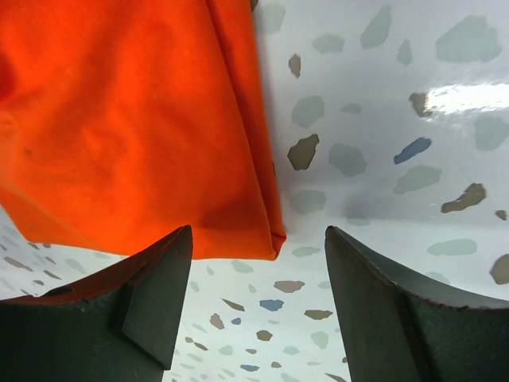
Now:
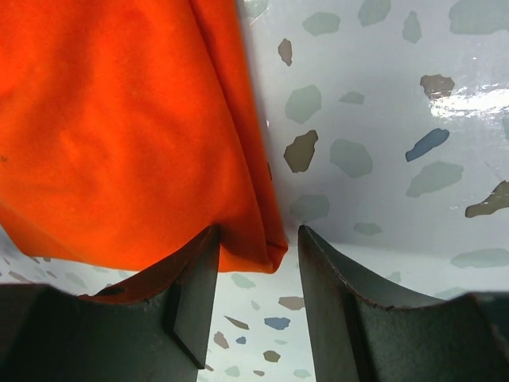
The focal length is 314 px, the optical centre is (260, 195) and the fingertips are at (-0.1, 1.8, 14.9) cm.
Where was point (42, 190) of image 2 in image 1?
[61, 181]
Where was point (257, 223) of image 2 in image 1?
[262, 215]
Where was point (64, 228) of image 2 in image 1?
[77, 215]
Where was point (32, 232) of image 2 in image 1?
[41, 219]
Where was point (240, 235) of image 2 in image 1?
[244, 226]
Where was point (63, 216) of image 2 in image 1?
[78, 205]
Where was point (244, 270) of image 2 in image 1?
[246, 257]
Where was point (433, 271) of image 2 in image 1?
[412, 258]
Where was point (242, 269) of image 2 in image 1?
[245, 256]
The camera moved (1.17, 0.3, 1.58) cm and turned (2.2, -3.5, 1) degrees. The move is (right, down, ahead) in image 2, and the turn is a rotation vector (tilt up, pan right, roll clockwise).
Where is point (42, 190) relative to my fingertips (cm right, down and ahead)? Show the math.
Match in image 1: (61, 181)
Lens distortion: small
Without the rotation = (61, 181) rotated by (-2.2, 3.5, -1) degrees = (87, 197)
Disparity in x = 87 − 42 = 45 px
Pixels from centre = 87 − 260 = -173 px
Depth = (focal length × move right − pixels from centre × move ahead) ÷ disparity = (314 × 1.17 − (-173) × 1.58) ÷ 45 = (367.38 − (-273.34)) ÷ 45 = 640.72 ÷ 45 = 14.2 cm
Right of the camera = (x − centre x) × depth ÷ focal length = (42 − 260) × 14.2 ÷ 314 = -9.9 cm
Down from the camera = (y − centre y) × depth ÷ focal length = (190 − 195) × 14.2 ÷ 314 = -0.2 cm
From the fingertips = (right, down, depth) − fingertips = (-9.9, -0.2, 14.2) − (-0.1, 1.8, 14.9) = (-9.8, -2.0, -0.7) cm
Is that point where the fingertips would close? no
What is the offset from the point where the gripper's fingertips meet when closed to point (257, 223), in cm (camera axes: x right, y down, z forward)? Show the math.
Match in image 1: (262, 215)
Lens distortion: small
Without the rotation = (262, 215) rotated by (-2.2, 3.5, -1) degrees = (282, 227)
Disparity in x = 282 − 257 = 25 px
Pixels from centre = 282 − 260 = 22 px
Depth = (focal length × move right − pixels from centre × move ahead) ÷ disparity = (314 × 1.17 − 22 × 1.58) ÷ 25 = (367.38 − 34.76) ÷ 25 = 332.62 ÷ 25 = 13.3 cm
Right of the camera = (x − centre x) × depth ÷ focal length = (257 − 260) × 13.3 ÷ 314 = -0.1 cm
Down from the camera = (y − centre y) × depth ÷ focal length = (223 − 195) × 13.3 ÷ 314 = 1.2 cm
From the fingertips = (right, down, depth) − fingertips = (-0.1, 1.2, 13.3) − (-0.1, 1.8, 14.9) = (0.0, -0.6, -1.6) cm
Is that point where the fingertips would close? maybe
